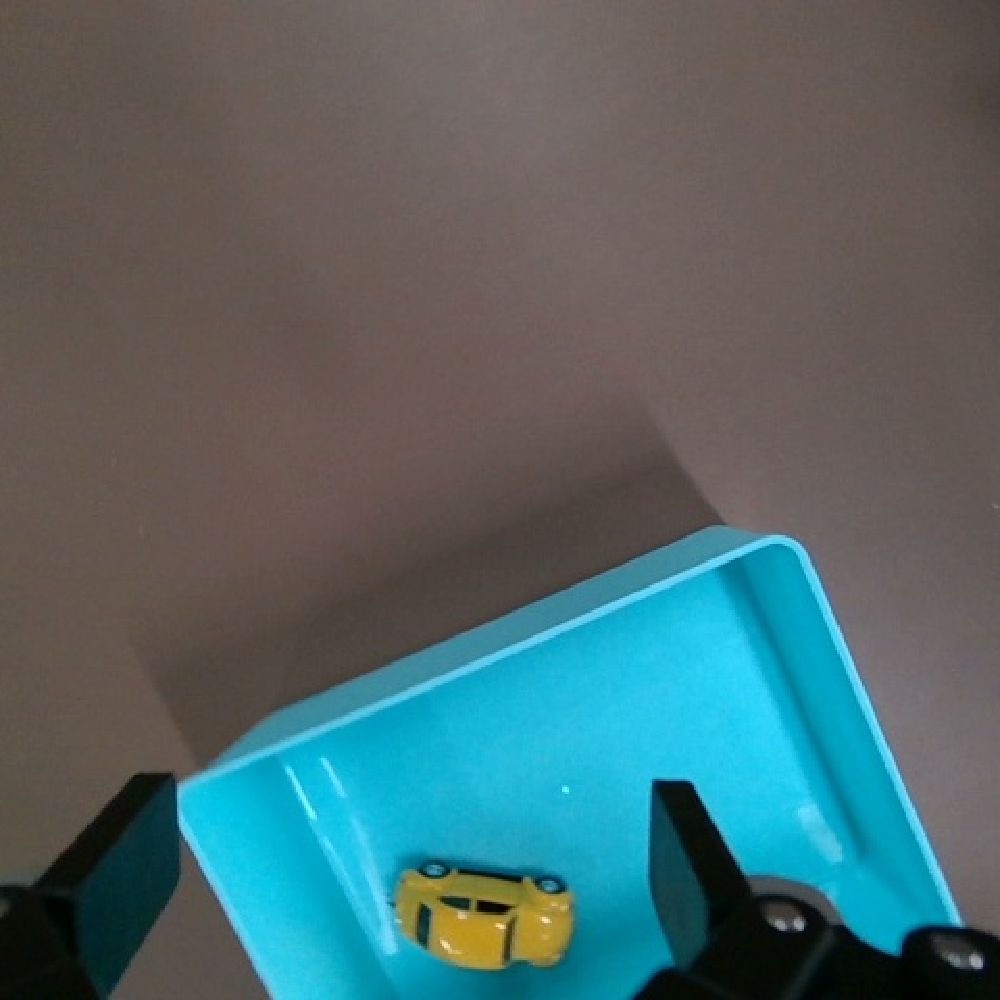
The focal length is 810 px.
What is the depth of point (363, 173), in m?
0.441
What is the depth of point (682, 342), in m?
0.441
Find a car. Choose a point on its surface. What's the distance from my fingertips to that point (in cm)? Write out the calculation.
Where the fingertips would meet: at (420, 796), depth ≈ 16.4 cm
Car: at (484, 919), depth ≈ 45.3 cm
Forward = object depth - fingertip depth = 45.3 - 16.4 = 28.9 cm
Right of the fingertips ≈ 1.7 cm
Down from the fingertips ≈ 17.6 cm
Total distance = √(forward² + right² + down²) = √(28.9² + 1.7² + 17.6²) = 33.9 cm
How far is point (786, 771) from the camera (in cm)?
46.7
